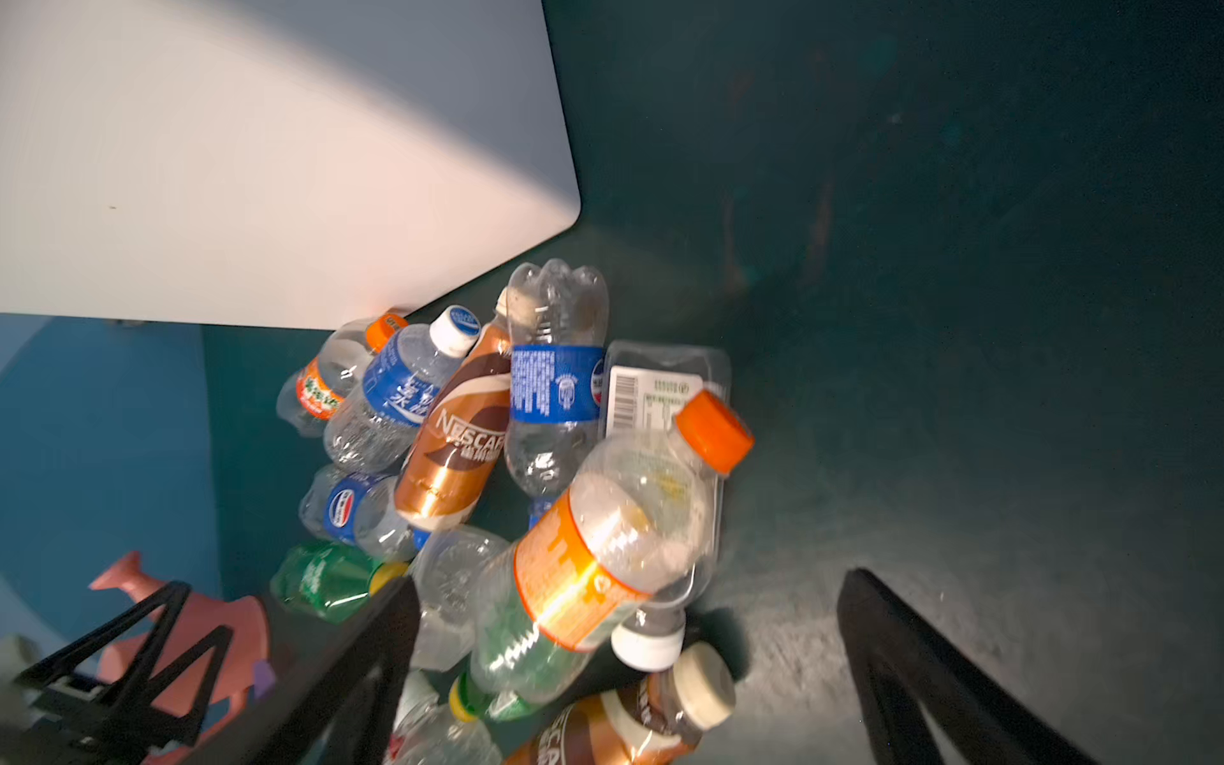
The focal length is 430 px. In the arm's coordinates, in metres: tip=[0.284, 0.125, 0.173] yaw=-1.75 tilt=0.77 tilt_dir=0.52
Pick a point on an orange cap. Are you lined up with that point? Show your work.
Orange cap: at (711, 428)
Where the gripper would land if lowered vertically: (769, 482)
Error right in the picture ≈ -0.004 m
Error up in the picture ≈ 0.031 m
Picture right, in the arm's axes = (cos(yaw), sin(yaw)) = (cos(-1.75), sin(-1.75)) = (-0.178, -0.984)
Picture up, in the arm's axes = (-sin(yaw), cos(yaw)) = (0.984, -0.178)
Move = error right · picture right + error up · picture up = -0.004 · (-0.178, -0.984) + 0.031 · (0.984, -0.178) = (0.031, -0.002) m
Goal = tip + move = (0.284, 0.125) + (0.031, -0.002) = (0.315, 0.123) m
Distance to move = √(0.031² + (-0.002)²) = 0.031 m
Lined up (within 0.02 m)? 0.031 ≥ 0.02, so no
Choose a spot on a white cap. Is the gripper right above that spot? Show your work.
White cap: at (456, 327)
Where the gripper would land if lowered vertically: (769, 482)
Error right in the picture ≈ -0.196 m
Error up in the picture ≈ 0.088 m
Picture right, in the arm's axes = (cos(yaw), sin(yaw)) = (cos(-1.75), sin(-1.75)) = (-0.178, -0.984)
Picture up, in the arm's axes = (-sin(yaw), cos(yaw)) = (0.984, -0.178)
Move = error right · picture right + error up · picture up = -0.196 · (-0.178, -0.984) + 0.088 · (0.984, -0.178) = (0.121, 0.177) m
Goal = tip + move = (0.284, 0.125) + (0.121, 0.177) = (0.405, 0.302) m
Distance to move = √(0.121² + 0.177²) = 0.214 m
Lined up (within 0.02 m)? 0.214 ≥ 0.02, so no
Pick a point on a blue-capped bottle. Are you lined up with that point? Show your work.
Blue-capped bottle: at (371, 428)
Where the gripper would land if lowered vertically: (769, 482)
Error right in the picture ≈ -0.278 m
Error up in the picture ≈ 0.022 m
Picture right, in the arm's axes = (cos(yaw), sin(yaw)) = (cos(-1.75), sin(-1.75)) = (-0.178, -0.984)
Picture up, in the arm's axes = (-sin(yaw), cos(yaw)) = (0.984, -0.178)
Move = error right · picture right + error up · picture up = -0.278 · (-0.178, -0.984) + 0.022 · (0.984, -0.178) = (0.071, 0.270) m
Goal = tip + move = (0.284, 0.125) + (0.071, 0.270) = (0.355, 0.395) m
Distance to move = √(0.071² + 0.270²) = 0.279 m
Lined up (within 0.02 m)? 0.279 ≥ 0.02, so no
